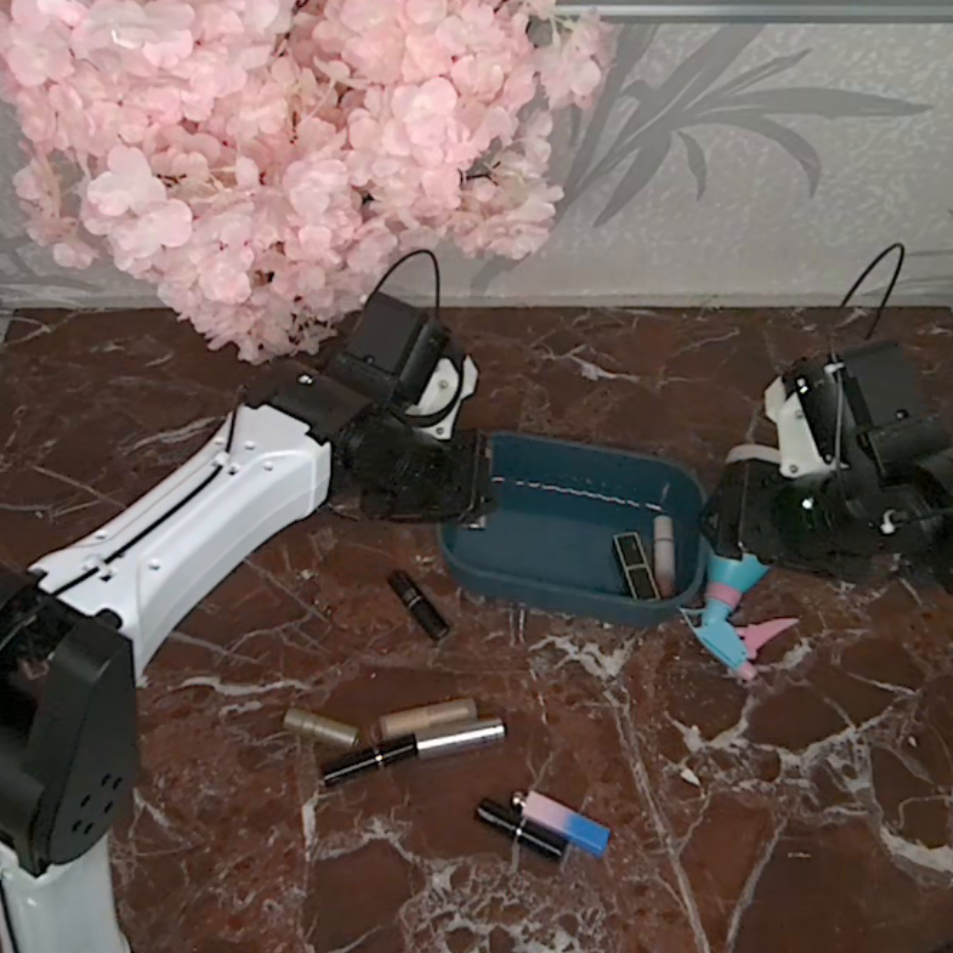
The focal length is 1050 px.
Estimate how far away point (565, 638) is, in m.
0.966
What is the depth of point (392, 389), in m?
0.694
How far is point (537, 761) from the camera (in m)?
0.892
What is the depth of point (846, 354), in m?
0.609
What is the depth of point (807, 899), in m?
0.826
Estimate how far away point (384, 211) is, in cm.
74.2
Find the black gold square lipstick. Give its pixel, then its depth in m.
(640, 547), 1.002 m
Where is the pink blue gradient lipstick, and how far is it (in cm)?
(591, 833), 84.3 cm
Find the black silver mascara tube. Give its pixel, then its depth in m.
(477, 733), 0.887 m
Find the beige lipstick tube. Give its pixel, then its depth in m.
(441, 714), 0.905 m
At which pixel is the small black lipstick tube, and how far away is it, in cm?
(412, 595), 97.5 cm
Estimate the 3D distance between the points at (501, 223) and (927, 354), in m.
0.706
